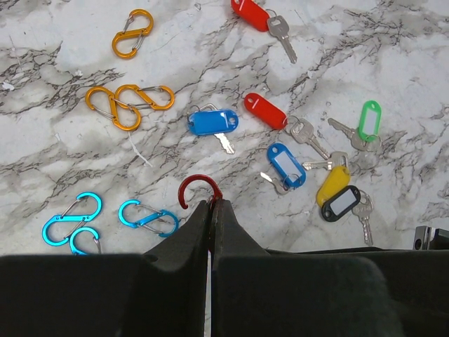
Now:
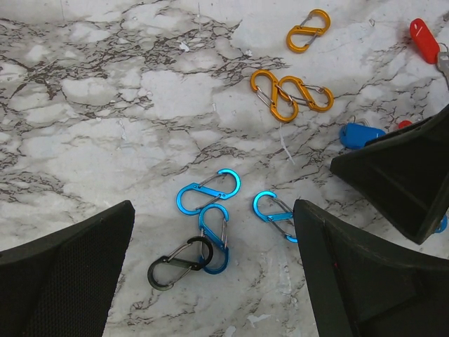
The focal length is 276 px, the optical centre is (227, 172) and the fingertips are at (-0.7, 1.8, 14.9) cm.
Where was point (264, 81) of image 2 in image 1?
[102, 97]
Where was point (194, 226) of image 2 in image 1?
[69, 253]
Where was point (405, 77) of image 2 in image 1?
[243, 51]
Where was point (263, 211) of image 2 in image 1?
[133, 218]
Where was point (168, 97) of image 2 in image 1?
[6, 142]
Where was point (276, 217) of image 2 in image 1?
[145, 221]
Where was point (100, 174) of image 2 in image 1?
out of view
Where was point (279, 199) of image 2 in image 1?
[143, 204]
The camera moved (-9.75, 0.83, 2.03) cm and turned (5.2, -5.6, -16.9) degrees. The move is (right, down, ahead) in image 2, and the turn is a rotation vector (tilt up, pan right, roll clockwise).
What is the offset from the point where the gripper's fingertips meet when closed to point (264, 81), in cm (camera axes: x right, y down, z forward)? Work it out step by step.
Same point in image 1: (102, 97)
Lens distortion: small
Corrected for the turn = (102, 97) rotated by (-5.2, 5.6, 16.9) degrees = (157, 98)
Shift in x = 157 - 264 = -107 px
Pixels from centre = 157 - 227 = -70 px
Depth = (focal length * move right - pixels from centre * move ahead) / shift = (276 * (-9.75) - (-70) * 2.03) / (-107) = (-2691 - (-142.1)) / (-107) = -2548.9 / (-107) = 23.8 cm
Right of the camera = (x - centre x) * depth / focal length = (264 - 227) * 23.8 / 276 = 3.2 cm
Down from the camera = (y - centre y) * depth / focal length = (81 - 172) * 23.8 / 276 = -7.8 cm
From the fingertips = (right, down, depth) - fingertips = (3.2, -7.8, 23.8) - (-0.7, 1.8, 14.9) = (3.9, -9.6, 8.9) cm
Between the fingers? no
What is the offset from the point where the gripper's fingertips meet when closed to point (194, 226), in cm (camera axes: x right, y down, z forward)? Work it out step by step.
Same point in image 1: (69, 253)
Lens distortion: small
Corrected for the turn = (69, 253) rotated by (-5.2, 5.6, 16.9) degrees = (80, 231)
Shift in x = 80 - 194 = -114 px
Pixels from centre = 80 - 227 = -147 px
Depth = (focal length * move right - pixels from centre * move ahead) / shift = (276 * (-9.75) - (-147) * 2.03) / (-114) = (-2691 - (-298.41)) / (-114) = -2392.59 / (-114) = 21.0 cm
Right of the camera = (x - centre x) * depth / focal length = (194 - 227) * 21.0 / 276 = -2.5 cm
Down from the camera = (y - centre y) * depth / focal length = (226 - 172) * 21.0 / 276 = 4.1 cm
From the fingertips = (right, down, depth) - fingertips = (-2.5, 4.1, 21.0) - (-0.7, 1.8, 14.9) = (-1.8, 2.3, 6.1) cm
Between the fingers? no
